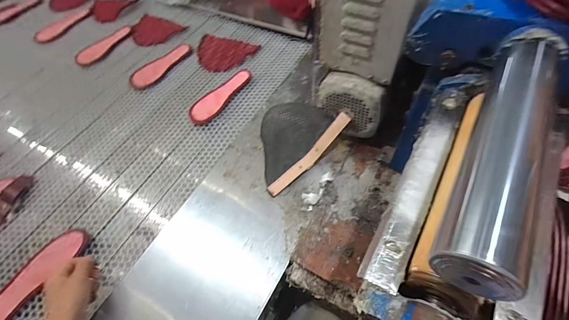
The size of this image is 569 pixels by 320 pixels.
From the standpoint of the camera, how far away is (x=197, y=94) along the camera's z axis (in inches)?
31.69

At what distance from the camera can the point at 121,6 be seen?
1.041 meters

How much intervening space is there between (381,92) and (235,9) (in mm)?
800

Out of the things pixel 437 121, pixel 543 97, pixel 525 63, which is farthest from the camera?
pixel 437 121

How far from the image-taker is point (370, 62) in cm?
49.4

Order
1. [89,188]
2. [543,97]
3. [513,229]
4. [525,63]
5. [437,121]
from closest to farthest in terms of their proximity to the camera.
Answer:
[513,229] → [543,97] → [525,63] → [437,121] → [89,188]

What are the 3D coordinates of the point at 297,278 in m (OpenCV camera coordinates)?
(0.022, 0.203, 0.491)

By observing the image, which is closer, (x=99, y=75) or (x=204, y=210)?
(x=204, y=210)

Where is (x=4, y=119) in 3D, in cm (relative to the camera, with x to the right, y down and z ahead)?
(-72.7, -10.4, 74.2)

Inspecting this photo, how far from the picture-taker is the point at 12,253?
1.917 ft

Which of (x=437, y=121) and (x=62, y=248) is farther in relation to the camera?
(x=62, y=248)

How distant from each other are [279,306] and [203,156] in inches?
16.64

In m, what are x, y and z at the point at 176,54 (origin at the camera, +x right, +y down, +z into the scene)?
(-0.335, -0.325, 0.884)

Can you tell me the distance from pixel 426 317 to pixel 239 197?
0.426 meters

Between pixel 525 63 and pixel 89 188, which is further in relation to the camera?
pixel 89 188

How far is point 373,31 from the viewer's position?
0.450m

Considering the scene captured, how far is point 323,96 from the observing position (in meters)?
0.567

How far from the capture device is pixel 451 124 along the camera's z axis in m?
0.332

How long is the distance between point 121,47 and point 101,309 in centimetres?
78.8

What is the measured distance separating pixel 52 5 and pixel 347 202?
144.6 cm

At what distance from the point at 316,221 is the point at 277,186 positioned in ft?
0.383

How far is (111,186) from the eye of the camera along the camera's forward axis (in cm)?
66.8

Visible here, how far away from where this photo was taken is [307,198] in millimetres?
567
